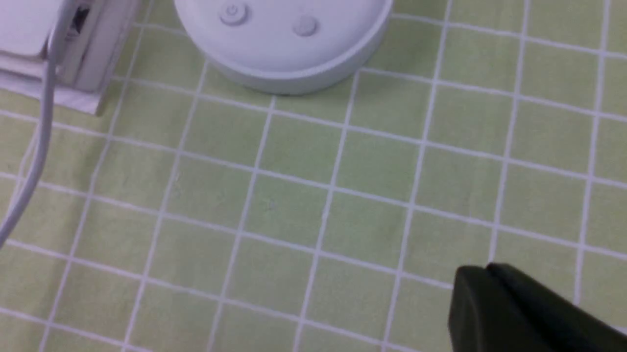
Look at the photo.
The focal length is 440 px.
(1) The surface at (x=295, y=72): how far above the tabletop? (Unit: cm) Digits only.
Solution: 2.6
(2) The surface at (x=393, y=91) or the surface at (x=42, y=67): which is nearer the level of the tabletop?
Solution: surface at (x=393, y=91)
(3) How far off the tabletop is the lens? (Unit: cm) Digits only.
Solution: 26.1
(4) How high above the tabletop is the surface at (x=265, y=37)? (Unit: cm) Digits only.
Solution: 2.9
